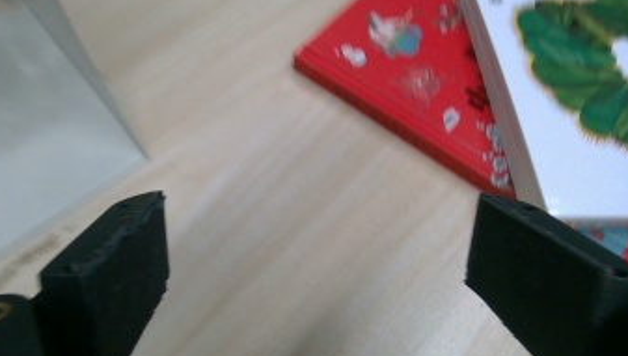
i need the depth for the point at (498,12)
Report lengths in cm.
=> 22.2cm
How far is the point at (273,38) away from the point at (498,12) in cm?
=> 12.1cm
How far back from the lens is the point at (122,187) in cm?
=> 18.0cm
How far away does the point at (192,342) sit from the point where this was shot in cm?
=> 15.4cm
I want to know how far the point at (273,38) is from the camera. Report lengths in cm.
=> 23.1cm
Estimate, in the real 3D scene, the distance from the point at (122,187) to the point at (438,230). Report lengths in cm.
=> 14.6cm
